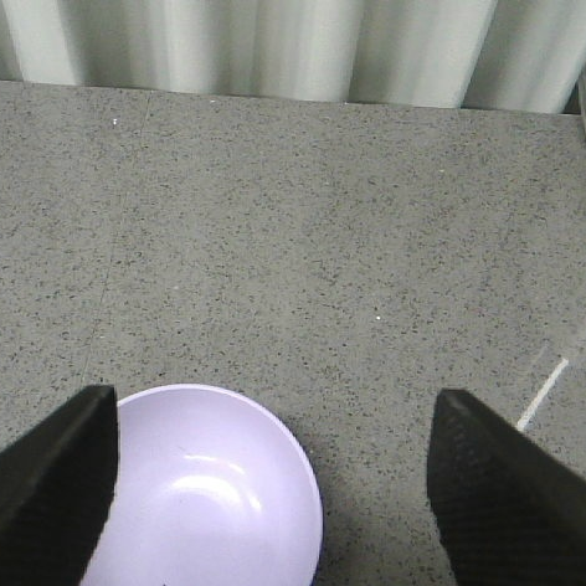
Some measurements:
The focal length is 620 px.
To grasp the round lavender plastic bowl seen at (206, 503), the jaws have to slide left.
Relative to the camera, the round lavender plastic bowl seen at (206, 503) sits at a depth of 337 millimetres.
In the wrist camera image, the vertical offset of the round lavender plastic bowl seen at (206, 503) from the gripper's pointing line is 164 millimetres down.
